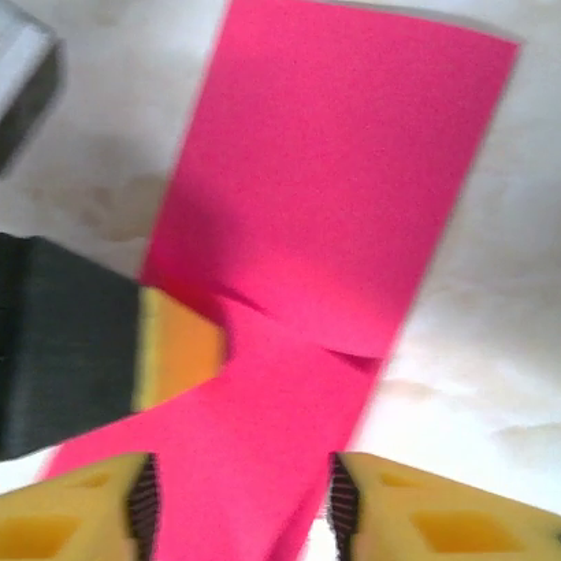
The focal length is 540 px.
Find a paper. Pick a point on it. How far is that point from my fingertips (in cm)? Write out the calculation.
Where the fingertips would meet: at (246, 477), depth ≈ 9.3 cm
Paper: at (338, 127), depth ≈ 16.8 cm
Forward = object depth - fingertip depth = 16.8 - 9.3 = 7.5 cm
Right of the fingertips ≈ 2.9 cm
Down from the fingertips ≈ -8.1 cm
Straight-line distance = √(forward² + right² + down²) = √(7.5² + 2.9² + (-8.1)²) = 11.4 cm
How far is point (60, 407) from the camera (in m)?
0.141
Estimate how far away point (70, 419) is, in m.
0.141
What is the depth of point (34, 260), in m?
0.142
